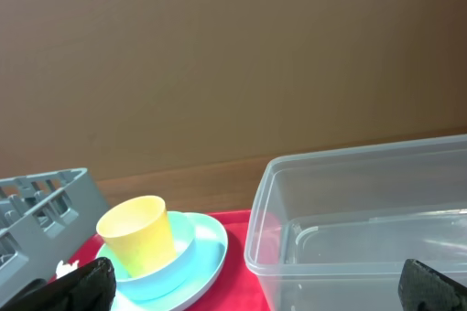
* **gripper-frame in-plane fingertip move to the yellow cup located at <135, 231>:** left 124 mm, down 115 mm
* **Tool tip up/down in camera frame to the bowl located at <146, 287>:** down
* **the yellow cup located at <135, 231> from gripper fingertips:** 239 mm
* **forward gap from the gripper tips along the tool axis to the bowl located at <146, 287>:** 149 mm
